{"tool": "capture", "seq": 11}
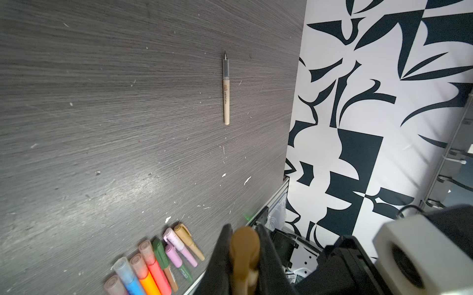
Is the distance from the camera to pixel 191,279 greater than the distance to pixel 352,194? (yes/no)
No
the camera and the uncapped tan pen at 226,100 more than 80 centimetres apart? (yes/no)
No
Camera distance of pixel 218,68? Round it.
29 centimetres
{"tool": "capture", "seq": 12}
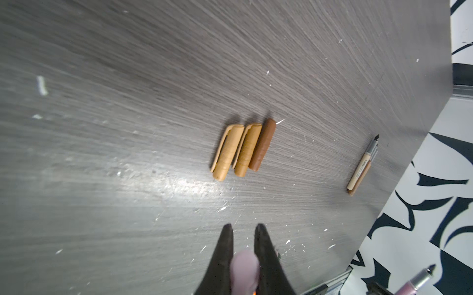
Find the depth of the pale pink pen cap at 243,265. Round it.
7 centimetres
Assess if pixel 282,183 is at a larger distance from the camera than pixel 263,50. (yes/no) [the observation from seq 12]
Yes
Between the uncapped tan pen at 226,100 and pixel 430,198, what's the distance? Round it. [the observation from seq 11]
64 centimetres
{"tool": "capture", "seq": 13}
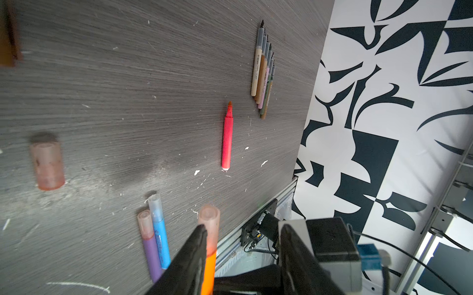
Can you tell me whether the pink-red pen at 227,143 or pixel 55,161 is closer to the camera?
Pixel 55,161
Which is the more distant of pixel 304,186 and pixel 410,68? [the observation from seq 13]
Pixel 304,186
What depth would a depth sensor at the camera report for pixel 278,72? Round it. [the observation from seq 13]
39 centimetres
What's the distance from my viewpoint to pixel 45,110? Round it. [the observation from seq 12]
10 centimetres
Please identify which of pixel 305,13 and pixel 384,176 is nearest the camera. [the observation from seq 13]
Pixel 305,13
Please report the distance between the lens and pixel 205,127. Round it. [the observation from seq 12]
15 centimetres
